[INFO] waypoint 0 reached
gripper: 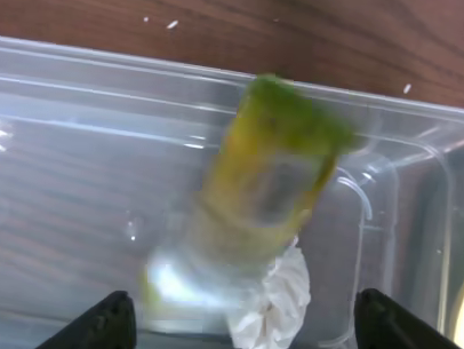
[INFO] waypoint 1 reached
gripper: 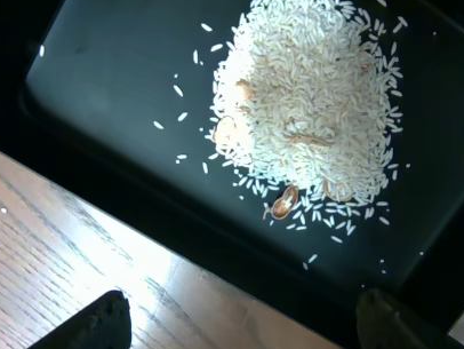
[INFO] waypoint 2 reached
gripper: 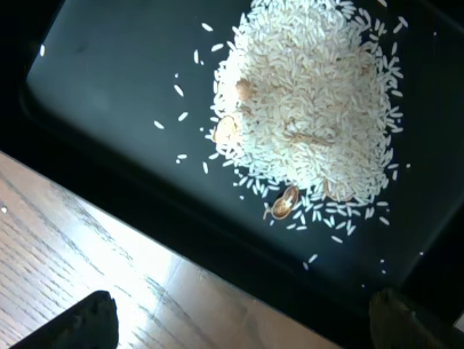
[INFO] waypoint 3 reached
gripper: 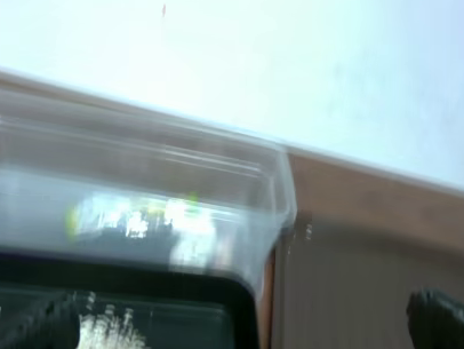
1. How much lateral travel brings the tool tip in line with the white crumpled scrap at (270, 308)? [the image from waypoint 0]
1.5 centimeters right.
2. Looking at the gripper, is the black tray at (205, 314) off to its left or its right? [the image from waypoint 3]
Left.
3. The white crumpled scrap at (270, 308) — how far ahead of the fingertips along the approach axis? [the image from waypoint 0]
Around 7.2 centimeters.
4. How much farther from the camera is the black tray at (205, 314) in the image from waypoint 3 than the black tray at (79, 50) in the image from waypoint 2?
12.6 centimeters.
